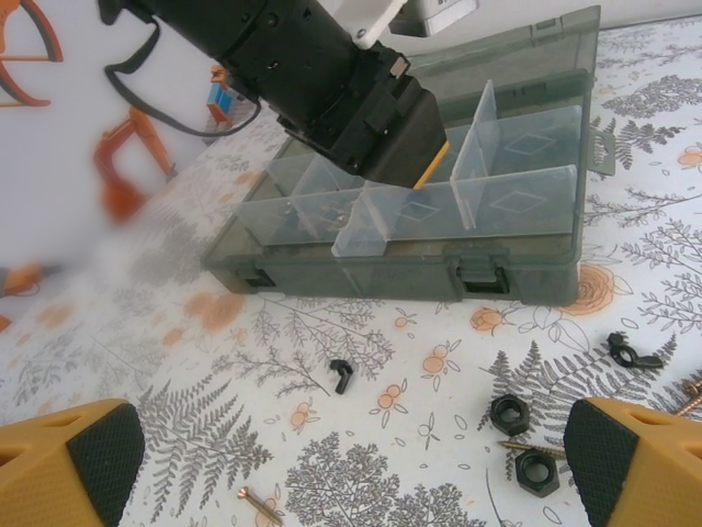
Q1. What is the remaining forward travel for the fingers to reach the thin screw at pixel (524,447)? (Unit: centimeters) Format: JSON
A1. {"estimate_cm": 8.1}

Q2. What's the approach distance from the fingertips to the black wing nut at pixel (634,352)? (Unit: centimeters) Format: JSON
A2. {"estimate_cm": 10.4}

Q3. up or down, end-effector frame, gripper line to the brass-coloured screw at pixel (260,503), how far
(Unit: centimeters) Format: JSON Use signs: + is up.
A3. {"up_cm": -16.6}

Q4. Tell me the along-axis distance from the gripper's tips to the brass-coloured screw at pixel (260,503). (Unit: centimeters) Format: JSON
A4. {"estimate_cm": 9.5}

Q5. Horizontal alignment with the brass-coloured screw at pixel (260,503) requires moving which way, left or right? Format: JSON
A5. {"estimate": "left"}

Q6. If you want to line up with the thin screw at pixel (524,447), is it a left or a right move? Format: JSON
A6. {"estimate": "right"}

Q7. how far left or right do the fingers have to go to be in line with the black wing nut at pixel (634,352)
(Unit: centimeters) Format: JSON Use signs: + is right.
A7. {"right_cm": 14.1}

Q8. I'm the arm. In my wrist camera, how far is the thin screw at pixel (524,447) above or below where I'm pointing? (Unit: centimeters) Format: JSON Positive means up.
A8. {"up_cm": -10.3}

